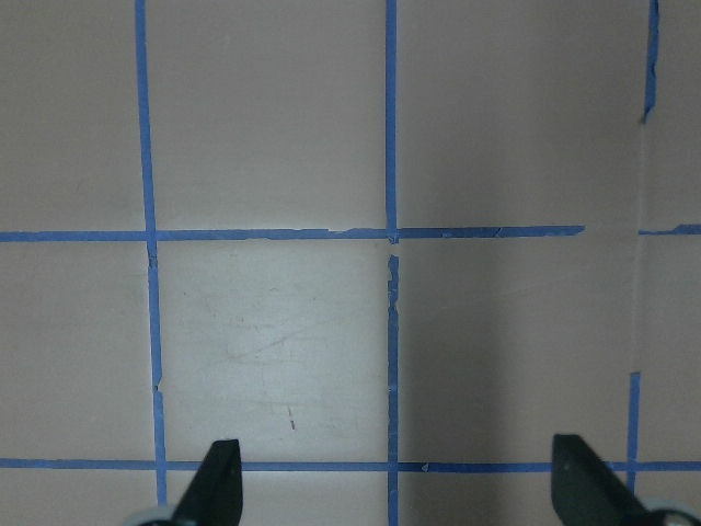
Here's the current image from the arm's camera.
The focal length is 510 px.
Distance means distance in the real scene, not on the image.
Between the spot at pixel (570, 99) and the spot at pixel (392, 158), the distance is 17.3 centimetres.
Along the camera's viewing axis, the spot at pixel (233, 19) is 47.2 centimetres out.
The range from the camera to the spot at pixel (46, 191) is 49.9 centimetres.
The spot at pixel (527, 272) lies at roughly 49.7 centimetres from the camera.
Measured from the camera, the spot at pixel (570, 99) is 47.5 centimetres away.
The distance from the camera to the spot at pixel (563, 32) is 46.6 centimetres.
